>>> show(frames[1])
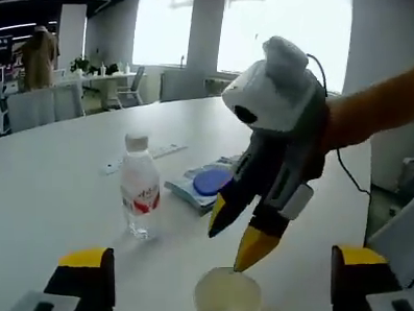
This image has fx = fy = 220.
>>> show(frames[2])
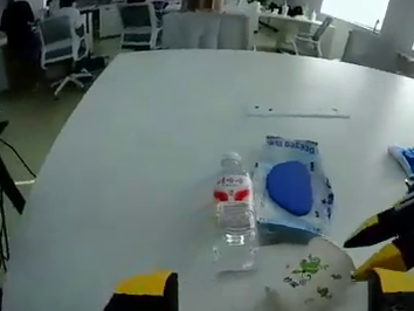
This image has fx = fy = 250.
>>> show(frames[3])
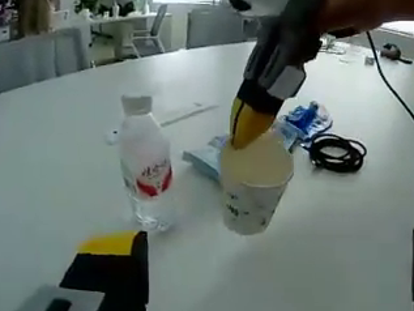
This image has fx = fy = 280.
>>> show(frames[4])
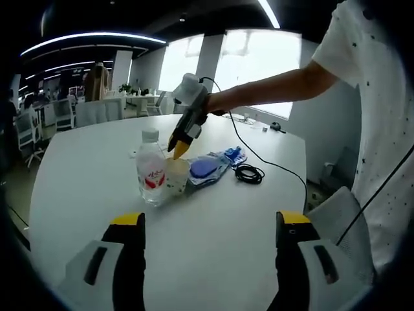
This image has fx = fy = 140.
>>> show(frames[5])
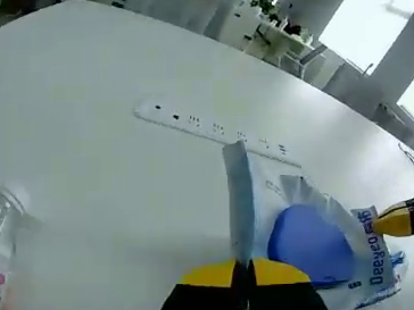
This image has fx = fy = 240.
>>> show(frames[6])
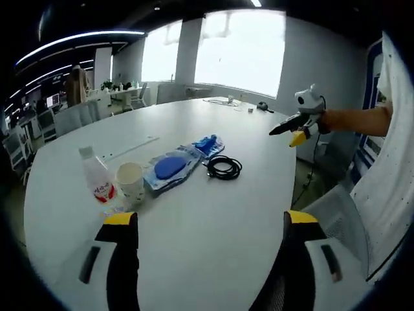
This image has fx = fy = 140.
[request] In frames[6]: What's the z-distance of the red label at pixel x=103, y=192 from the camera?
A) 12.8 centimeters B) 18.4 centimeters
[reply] B
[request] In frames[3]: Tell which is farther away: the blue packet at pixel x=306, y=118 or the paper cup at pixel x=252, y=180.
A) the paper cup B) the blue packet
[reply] B
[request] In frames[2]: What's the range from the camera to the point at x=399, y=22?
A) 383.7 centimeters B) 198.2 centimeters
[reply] B
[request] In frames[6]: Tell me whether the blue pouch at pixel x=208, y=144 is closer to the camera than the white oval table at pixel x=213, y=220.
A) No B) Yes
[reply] A
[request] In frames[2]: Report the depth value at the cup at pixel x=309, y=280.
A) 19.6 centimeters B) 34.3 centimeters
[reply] A
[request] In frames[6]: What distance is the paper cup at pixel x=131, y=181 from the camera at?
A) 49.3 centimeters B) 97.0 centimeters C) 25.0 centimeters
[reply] C
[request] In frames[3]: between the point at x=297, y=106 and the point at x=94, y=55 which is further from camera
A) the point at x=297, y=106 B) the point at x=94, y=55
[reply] B
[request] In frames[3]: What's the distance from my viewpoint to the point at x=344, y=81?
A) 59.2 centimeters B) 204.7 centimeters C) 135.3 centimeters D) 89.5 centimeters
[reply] D
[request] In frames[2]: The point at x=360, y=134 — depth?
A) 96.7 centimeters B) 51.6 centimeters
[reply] B
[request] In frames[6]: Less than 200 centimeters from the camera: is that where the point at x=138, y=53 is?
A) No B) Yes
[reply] A
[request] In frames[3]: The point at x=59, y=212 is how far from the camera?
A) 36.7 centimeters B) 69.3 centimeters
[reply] A
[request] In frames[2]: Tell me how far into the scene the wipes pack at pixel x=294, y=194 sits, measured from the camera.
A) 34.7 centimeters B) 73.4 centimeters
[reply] A
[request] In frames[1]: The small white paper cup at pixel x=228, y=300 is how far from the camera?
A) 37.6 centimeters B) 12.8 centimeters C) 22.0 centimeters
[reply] C
